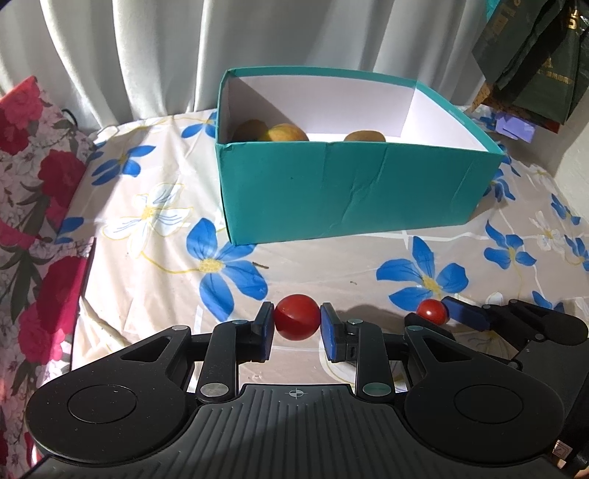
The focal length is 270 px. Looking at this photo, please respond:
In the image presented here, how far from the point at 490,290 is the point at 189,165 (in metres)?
0.390

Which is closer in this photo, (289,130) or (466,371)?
(466,371)

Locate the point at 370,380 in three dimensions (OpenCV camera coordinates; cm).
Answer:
(2.0, 3.6, 6.5)

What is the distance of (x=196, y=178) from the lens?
0.314 m

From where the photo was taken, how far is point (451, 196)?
0.252 meters

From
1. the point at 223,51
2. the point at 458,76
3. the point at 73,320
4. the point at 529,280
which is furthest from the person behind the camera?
the point at 458,76

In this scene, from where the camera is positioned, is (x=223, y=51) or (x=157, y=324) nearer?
(x=157, y=324)

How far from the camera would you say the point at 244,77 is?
308mm

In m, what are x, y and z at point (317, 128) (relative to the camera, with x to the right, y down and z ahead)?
(0.034, -0.172, 0.389)

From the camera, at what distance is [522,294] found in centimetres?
23.7

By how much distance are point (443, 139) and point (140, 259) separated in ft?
1.294

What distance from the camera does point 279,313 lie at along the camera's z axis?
13.8 centimetres

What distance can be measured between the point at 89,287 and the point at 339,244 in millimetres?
253

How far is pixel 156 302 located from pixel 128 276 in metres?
0.044

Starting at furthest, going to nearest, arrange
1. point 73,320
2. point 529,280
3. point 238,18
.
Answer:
point 238,18
point 529,280
point 73,320

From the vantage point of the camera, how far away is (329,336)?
0.363 feet

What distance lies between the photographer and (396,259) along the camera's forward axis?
0.847ft

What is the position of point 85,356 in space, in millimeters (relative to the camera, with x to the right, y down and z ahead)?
(-178, 96, 170)

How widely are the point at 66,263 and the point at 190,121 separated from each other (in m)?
0.305

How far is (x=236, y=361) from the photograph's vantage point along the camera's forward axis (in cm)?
7.5

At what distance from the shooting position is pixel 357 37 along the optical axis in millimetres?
399

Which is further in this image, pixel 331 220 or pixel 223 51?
pixel 223 51

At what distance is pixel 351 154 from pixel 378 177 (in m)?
0.038
